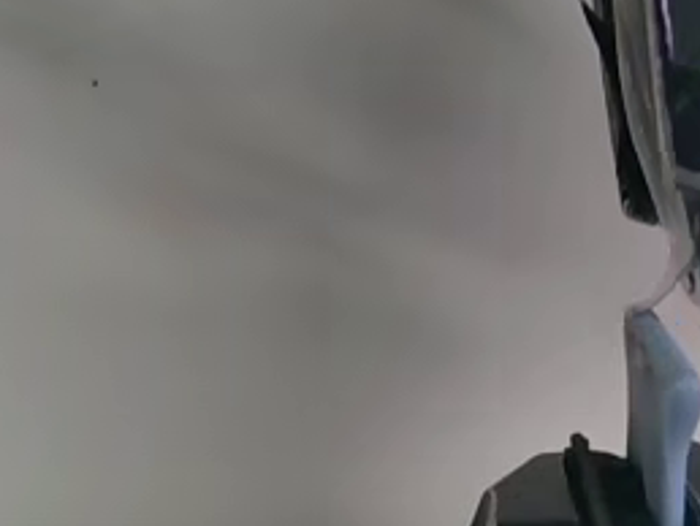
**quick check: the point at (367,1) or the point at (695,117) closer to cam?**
the point at (695,117)

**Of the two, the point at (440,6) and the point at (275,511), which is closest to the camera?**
the point at (275,511)

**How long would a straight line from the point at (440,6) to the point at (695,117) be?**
11.2 cm

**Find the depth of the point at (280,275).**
15.0 cm

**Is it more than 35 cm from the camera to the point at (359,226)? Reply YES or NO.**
NO

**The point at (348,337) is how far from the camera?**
15.4 cm

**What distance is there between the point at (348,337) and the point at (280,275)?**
1.3 cm

